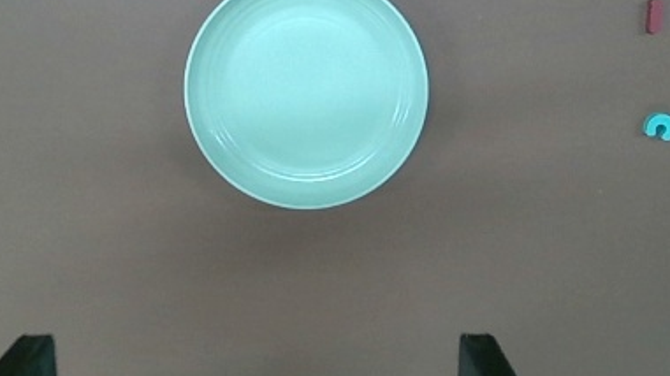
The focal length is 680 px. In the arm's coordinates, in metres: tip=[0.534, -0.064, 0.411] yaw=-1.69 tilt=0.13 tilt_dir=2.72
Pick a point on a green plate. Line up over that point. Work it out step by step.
Green plate: pixel (306, 88)
Going straight down, the gripper lands at: (308, 64)
Offset right in the image ≈ -0.002 m
Offset up in the image ≈ -0.020 m
Image right, in the arm's axes = (cos(yaw), sin(yaw)) = (cos(-1.69), sin(-1.69)) = (-0.119, -0.993)
Image up, in the arm's axes = (-sin(yaw), cos(yaw)) = (0.993, -0.119)
Move = offset right × image right + offset up × image up = -0.002 × (-0.119, -0.993) + (-0.020) × (0.993, -0.119) = (-0.020, 0.004) m
Target = tip + move = (0.534, -0.064) + (-0.020, 0.004) = (0.514, -0.060) m
Distance to move = √((-0.020)² + 0.004²) = 0.02040 m
Lined up before moving (within 0.02 m)? 0.02040 ≥ 0.02, so no
